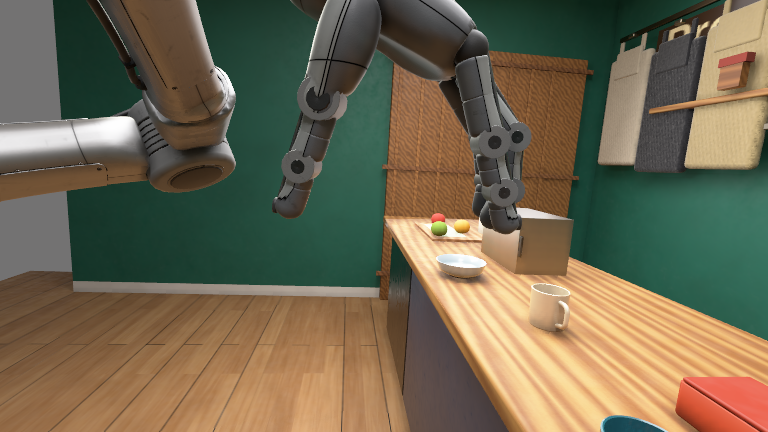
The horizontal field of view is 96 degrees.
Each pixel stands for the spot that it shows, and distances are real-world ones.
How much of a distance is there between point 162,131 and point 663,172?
3.16m

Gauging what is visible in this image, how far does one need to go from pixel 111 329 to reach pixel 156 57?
9.904 ft

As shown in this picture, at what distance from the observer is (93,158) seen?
35.9 cm

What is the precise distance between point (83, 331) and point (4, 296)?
3.924 ft

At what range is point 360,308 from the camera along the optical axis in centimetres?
313.3

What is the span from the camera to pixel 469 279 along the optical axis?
1236 millimetres

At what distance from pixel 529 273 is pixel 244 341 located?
201.5cm

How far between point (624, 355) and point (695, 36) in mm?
2680

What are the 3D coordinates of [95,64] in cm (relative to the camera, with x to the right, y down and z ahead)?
(-237.7, -124.8, 287.5)

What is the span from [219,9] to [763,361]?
3.69m

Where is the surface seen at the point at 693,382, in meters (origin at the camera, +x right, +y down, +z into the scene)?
(0.495, 0.266, 0.558)

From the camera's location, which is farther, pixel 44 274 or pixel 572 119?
pixel 44 274

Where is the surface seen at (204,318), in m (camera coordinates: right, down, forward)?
(-1.422, 0.812, 2.764)

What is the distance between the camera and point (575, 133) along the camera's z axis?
129.85 inches

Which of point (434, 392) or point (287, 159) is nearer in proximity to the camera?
point (287, 159)

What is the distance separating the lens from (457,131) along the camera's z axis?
318.4 centimetres

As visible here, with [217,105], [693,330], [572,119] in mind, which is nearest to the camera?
[217,105]

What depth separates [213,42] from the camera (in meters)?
2.94

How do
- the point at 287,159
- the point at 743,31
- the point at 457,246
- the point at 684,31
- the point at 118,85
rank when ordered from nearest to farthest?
1. the point at 287,159
2. the point at 457,246
3. the point at 743,31
4. the point at 684,31
5. the point at 118,85

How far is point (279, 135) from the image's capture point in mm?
3102

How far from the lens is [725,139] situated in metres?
2.11

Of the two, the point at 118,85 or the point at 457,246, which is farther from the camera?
the point at 118,85

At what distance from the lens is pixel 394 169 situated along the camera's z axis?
10.370 feet
